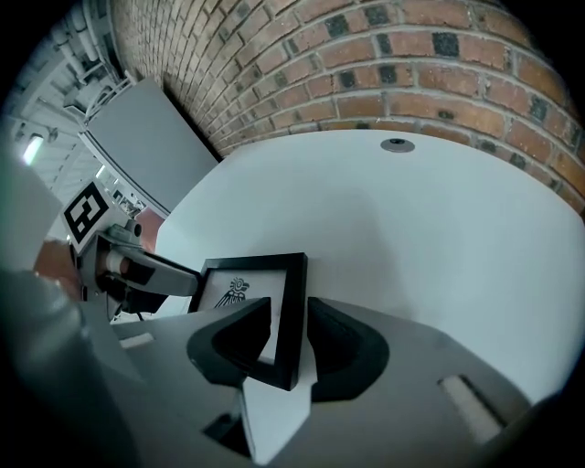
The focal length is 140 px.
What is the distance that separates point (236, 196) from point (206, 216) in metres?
0.10

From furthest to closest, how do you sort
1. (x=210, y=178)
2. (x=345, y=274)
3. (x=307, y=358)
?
(x=210, y=178) > (x=345, y=274) > (x=307, y=358)

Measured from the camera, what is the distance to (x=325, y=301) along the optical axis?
0.318 feet

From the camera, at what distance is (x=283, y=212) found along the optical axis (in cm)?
19.6

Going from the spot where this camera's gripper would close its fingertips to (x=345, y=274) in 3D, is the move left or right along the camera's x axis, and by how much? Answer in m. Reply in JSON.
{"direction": "right", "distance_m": 0.056}

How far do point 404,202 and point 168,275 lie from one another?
27.1cm

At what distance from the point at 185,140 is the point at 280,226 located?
1.02 meters

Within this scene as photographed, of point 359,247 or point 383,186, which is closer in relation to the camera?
point 359,247

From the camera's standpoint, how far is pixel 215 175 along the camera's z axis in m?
0.50

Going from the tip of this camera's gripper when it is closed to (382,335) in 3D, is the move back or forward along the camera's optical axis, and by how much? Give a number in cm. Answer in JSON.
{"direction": "back", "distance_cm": 5.9}

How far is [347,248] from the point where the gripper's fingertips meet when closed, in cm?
7.7

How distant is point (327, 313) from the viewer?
7.9cm

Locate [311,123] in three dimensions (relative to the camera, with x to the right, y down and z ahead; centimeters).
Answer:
(5.8, -31.6, 33.6)

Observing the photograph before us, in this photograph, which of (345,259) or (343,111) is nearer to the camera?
(345,259)

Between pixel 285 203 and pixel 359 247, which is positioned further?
pixel 285 203

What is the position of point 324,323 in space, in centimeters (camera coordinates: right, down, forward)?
(2.2, 5.9, 7.9)

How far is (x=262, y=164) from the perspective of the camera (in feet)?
1.11

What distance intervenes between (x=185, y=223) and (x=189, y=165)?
2.181 ft

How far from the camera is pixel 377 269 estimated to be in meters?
0.11

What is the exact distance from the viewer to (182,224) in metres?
0.38

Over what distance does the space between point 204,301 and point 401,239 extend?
0.24m

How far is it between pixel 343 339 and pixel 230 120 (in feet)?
2.64

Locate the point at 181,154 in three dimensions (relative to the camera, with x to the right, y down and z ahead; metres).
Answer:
(-0.709, -0.511, 0.680)

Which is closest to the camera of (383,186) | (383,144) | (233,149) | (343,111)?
(383,186)

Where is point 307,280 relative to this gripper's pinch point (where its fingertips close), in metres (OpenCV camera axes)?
(0.023, -0.008, 0.021)

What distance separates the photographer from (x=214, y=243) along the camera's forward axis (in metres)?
0.23

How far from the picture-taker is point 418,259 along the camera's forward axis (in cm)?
9.4
